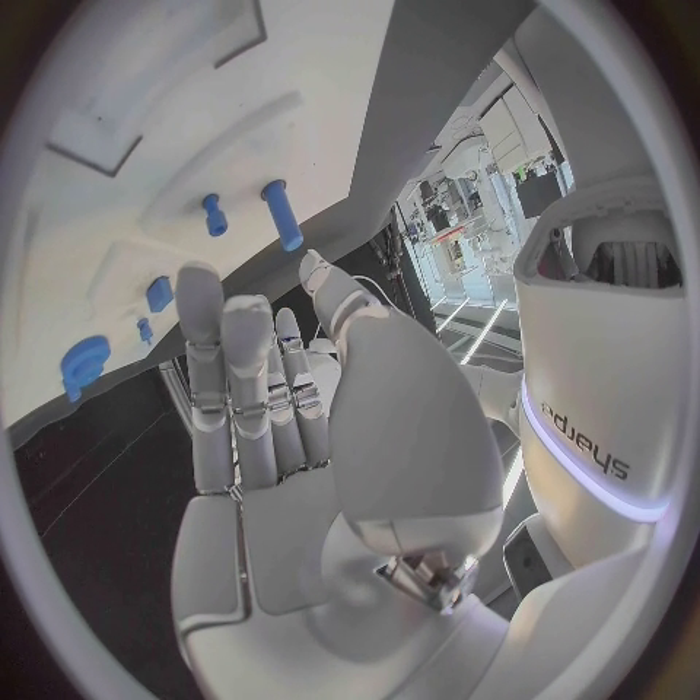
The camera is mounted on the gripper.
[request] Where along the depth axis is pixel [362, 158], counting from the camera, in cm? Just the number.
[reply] 16.2
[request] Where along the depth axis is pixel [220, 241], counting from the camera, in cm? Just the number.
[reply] 14.7
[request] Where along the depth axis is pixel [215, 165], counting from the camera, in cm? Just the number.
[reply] 7.7
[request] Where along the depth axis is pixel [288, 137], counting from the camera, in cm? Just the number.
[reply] 9.4
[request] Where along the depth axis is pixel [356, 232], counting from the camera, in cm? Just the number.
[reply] 43.6
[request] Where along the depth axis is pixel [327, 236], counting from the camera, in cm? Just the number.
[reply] 34.8
